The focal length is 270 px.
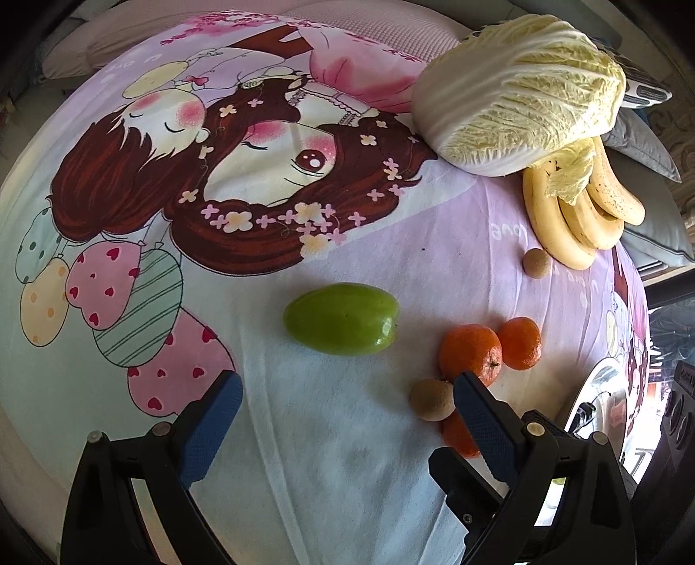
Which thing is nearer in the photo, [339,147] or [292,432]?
[292,432]

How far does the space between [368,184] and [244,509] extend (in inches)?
8.44

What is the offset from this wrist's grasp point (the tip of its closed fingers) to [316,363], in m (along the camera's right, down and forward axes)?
(-0.016, -0.001, 0.004)

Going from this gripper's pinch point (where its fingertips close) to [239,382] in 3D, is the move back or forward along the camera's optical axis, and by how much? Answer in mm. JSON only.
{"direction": "back", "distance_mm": 25}

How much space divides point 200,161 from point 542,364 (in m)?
0.30

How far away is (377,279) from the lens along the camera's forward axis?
15.3 centimetres

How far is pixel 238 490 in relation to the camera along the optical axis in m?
0.11

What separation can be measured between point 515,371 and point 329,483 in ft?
0.50

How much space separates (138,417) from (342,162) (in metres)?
0.20

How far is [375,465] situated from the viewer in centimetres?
12.9

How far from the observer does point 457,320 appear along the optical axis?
15.9 cm

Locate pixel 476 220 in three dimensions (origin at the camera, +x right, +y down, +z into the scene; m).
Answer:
(0.099, -0.060, 0.180)

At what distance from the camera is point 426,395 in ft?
0.43

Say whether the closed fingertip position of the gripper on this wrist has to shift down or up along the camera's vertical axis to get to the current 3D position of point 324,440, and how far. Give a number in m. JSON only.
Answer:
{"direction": "down", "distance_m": 0.040}

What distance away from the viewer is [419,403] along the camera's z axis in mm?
132

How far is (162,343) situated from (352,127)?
0.19 meters

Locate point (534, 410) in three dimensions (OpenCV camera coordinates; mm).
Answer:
(150, 89, 160)

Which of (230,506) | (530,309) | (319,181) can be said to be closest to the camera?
(230,506)

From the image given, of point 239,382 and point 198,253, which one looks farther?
point 198,253

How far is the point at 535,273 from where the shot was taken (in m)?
0.18

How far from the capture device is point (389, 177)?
17.1cm

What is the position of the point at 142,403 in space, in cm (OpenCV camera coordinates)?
(-11.1, 5.7, 10.5)

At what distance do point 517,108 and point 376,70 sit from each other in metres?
0.18

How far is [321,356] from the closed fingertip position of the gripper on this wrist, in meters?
0.01

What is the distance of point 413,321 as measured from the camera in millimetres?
152

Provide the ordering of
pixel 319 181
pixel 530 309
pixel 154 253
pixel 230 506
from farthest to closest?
pixel 530 309, pixel 319 181, pixel 154 253, pixel 230 506

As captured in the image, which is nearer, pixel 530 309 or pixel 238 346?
pixel 238 346
